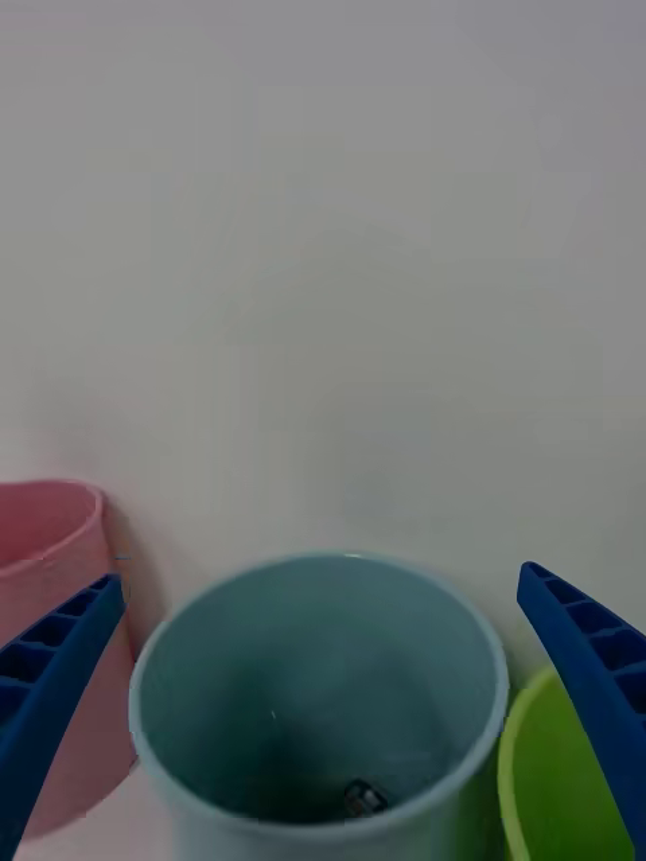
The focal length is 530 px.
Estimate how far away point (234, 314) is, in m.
0.32
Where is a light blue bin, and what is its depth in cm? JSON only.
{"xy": [259, 713], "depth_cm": 32.4}
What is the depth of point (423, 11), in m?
0.22
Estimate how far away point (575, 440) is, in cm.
24.2
